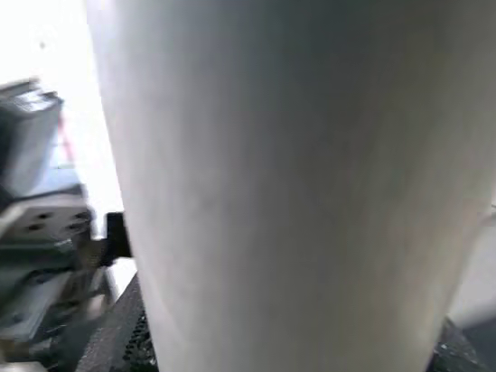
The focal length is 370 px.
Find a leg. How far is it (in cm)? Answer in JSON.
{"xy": [294, 203], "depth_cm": 4.2}
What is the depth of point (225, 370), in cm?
5.6
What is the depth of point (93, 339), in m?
0.066
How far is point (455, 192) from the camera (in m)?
0.046
